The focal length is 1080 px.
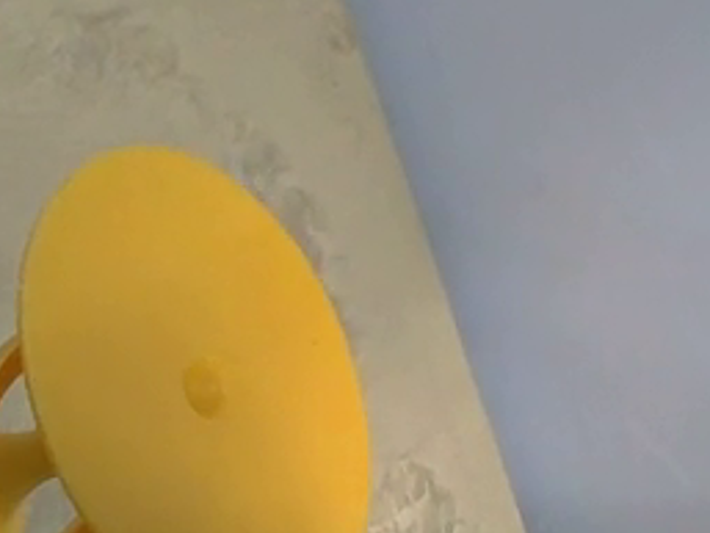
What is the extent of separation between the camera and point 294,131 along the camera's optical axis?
664mm

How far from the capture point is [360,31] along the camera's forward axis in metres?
0.778

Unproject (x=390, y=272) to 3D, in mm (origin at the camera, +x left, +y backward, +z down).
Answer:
(-23, -713, 5)

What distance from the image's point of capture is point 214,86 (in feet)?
2.024

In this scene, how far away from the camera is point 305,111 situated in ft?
2.224

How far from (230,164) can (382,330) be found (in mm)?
151

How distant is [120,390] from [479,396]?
2.111 ft

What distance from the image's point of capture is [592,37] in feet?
2.267

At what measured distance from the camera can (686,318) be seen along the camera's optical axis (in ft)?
2.304

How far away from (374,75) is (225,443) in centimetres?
65.1

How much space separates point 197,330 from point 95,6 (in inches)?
17.51

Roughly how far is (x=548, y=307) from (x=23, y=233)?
389 millimetres

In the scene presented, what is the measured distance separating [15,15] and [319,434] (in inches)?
16.30

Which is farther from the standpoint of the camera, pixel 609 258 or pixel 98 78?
pixel 609 258

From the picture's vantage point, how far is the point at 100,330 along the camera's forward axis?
13.9cm

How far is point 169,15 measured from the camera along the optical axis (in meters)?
0.603

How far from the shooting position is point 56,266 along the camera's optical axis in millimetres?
136

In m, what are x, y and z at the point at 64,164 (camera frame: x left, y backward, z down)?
(0.139, -0.524, -0.048)

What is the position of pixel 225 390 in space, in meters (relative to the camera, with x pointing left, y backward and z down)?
(0.019, -0.154, 0.018)
